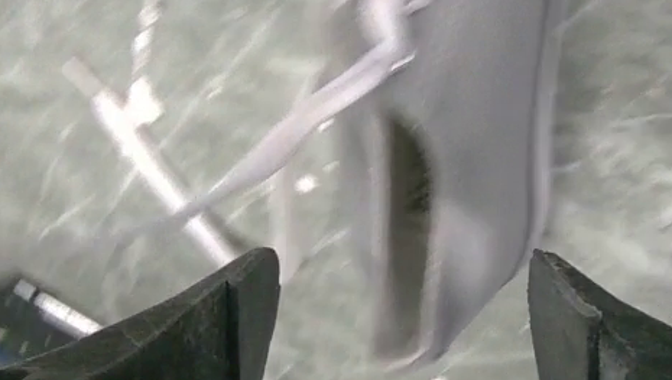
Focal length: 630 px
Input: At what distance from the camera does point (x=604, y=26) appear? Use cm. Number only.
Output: 19.1
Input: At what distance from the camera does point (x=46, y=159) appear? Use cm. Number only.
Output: 31.7
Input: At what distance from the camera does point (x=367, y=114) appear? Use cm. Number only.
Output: 17.2
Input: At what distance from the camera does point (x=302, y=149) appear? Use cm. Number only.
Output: 25.6
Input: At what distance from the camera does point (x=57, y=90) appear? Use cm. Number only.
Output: 29.7
